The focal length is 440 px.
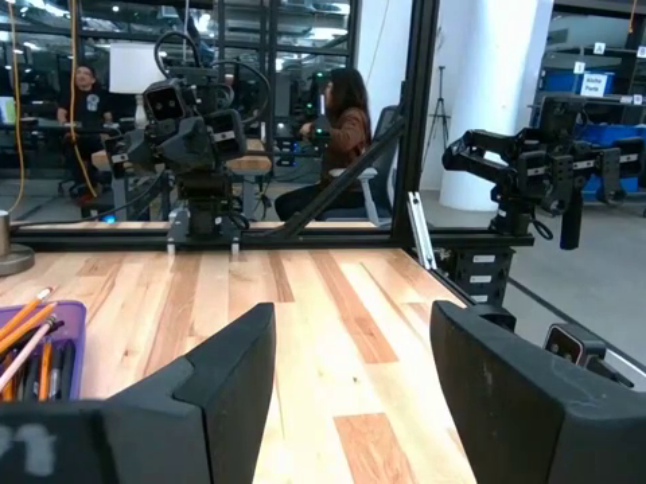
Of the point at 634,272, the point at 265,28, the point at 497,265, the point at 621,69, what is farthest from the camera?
the point at 621,69

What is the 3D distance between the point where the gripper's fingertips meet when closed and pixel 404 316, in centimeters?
47.5

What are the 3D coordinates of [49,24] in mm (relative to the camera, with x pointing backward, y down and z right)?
(-3851, -1944, -2451)

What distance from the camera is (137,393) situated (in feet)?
0.204

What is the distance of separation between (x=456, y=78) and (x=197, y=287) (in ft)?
14.686

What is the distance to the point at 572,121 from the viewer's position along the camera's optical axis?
77.0 cm

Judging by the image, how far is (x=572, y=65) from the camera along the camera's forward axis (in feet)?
16.061

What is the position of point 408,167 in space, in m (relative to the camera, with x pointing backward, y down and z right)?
(-0.795, -0.135, 0.154)

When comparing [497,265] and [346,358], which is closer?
[346,358]

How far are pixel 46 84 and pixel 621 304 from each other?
16.171 ft

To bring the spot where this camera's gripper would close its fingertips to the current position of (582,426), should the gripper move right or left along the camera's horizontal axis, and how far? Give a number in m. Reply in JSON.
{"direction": "right", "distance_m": 0.024}

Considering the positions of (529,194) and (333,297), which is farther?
(529,194)

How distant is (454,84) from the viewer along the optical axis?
15.223ft

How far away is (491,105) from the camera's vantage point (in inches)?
169.91

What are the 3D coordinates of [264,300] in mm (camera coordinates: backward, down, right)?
(-588, 79, -79)

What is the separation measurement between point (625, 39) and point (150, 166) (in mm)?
6161

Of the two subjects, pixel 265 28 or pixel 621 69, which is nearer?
pixel 265 28

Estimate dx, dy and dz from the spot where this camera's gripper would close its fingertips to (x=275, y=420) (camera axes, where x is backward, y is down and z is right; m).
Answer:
(-0.256, 0.131, -0.049)

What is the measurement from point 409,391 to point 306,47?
469.1 cm

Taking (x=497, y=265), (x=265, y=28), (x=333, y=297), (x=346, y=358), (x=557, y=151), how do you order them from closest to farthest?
1. (x=346, y=358)
2. (x=333, y=297)
3. (x=557, y=151)
4. (x=497, y=265)
5. (x=265, y=28)

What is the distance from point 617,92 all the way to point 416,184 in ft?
17.946

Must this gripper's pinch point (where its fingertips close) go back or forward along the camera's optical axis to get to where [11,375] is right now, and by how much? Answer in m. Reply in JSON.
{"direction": "forward", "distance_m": 0.217}

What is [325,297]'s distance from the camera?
0.610 meters

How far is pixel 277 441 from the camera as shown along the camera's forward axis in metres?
0.342

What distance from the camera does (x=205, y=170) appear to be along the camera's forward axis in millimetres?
689

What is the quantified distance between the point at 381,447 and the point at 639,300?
11.040 feet

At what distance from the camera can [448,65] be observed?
464.5 cm
